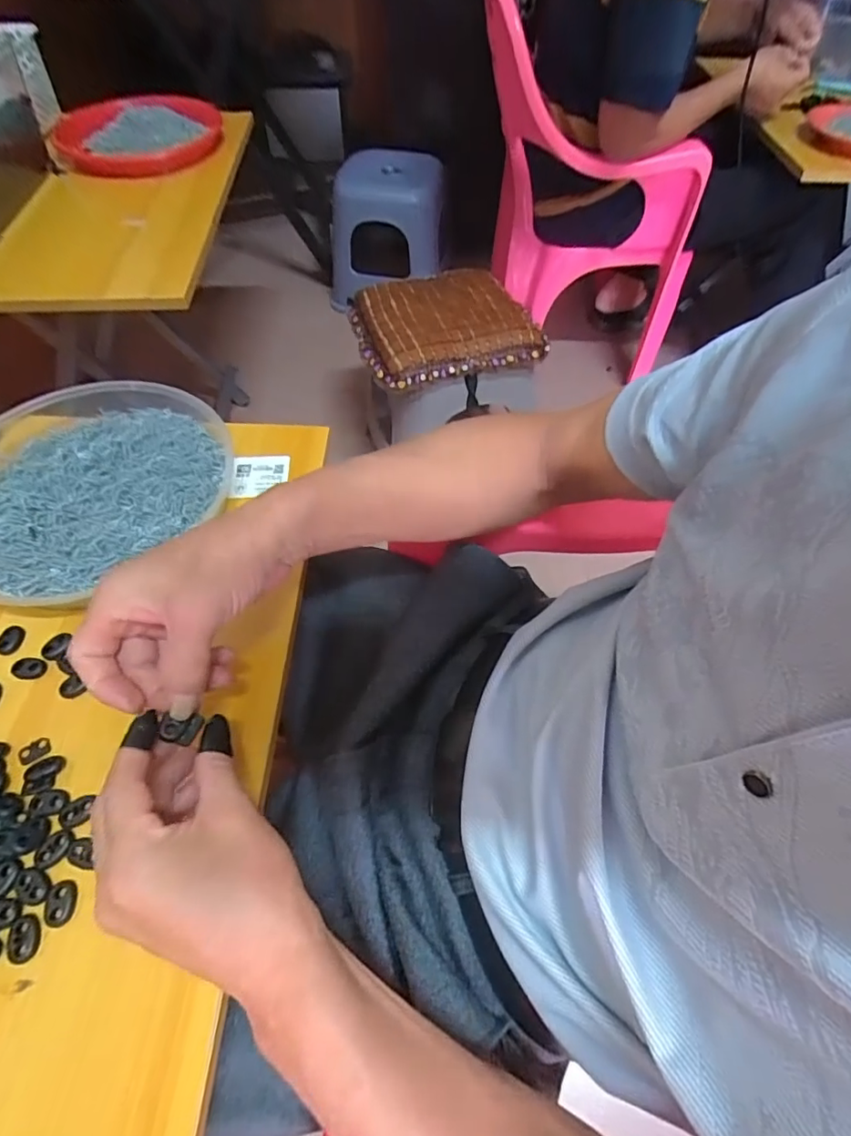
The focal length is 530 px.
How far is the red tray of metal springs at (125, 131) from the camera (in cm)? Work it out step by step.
Opposite edges: (48, 137), (222, 137)
True size: about 27.7 cm
Apparent size = 222 - 48 = 174 px
Depth = focal length * true size / apparent size = 530 * 27.7 / 174 = 84.4 cm
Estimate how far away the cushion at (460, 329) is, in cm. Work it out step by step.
Opposite edges: (358, 345), (529, 313)
True size: about 30.1 cm
Apparent size = sqrt((529 - 358)^2 + (345 - 313)^2) = 174 px
Depth = focal length * true size / apparent size = 530 * 30.1 / 174 = 91.7 cm
